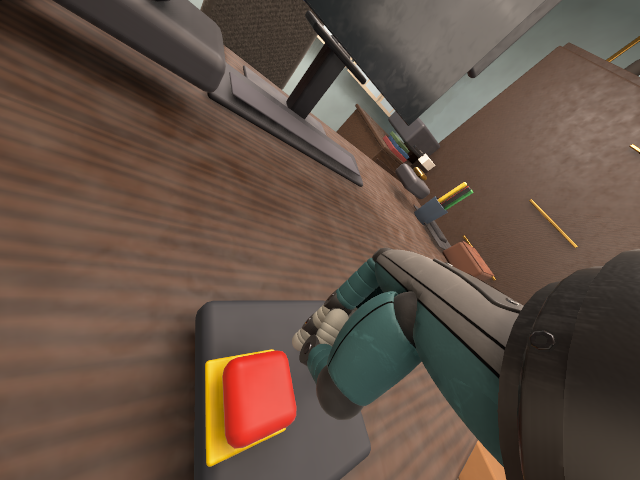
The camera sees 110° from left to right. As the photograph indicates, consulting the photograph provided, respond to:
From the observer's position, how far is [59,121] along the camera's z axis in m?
0.205

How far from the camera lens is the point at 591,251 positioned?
1.356 metres

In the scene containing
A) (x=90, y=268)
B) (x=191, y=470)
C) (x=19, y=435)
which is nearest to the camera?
(x=19, y=435)

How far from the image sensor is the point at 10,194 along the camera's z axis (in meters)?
0.156

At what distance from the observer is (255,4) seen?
39.54 inches

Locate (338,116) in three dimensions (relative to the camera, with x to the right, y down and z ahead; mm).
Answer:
(246, -1645, 3003)

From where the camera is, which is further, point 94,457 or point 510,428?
point 94,457

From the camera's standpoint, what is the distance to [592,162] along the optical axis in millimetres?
1419

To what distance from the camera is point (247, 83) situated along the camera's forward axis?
47.4 centimetres

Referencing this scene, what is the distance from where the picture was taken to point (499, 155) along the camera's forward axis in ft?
5.829

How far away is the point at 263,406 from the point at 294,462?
5.9cm

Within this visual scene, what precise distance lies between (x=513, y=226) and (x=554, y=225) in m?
0.207

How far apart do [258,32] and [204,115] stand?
1.086m

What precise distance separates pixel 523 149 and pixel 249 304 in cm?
228.3

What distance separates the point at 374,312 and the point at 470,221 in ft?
7.022

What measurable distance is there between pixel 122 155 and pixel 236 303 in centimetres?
19.5

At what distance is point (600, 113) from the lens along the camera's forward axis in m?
1.433

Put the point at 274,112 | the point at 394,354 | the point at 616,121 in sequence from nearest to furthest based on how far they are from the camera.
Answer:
the point at 394,354
the point at 274,112
the point at 616,121

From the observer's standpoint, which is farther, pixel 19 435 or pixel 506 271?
pixel 506 271

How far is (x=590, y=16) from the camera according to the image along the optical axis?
215.8 centimetres

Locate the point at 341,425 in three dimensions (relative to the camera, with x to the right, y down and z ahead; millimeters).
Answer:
(18, 153, 186)

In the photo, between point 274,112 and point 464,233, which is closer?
point 274,112

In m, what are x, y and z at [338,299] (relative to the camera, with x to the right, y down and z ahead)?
(0.010, 0.033, 0.127)
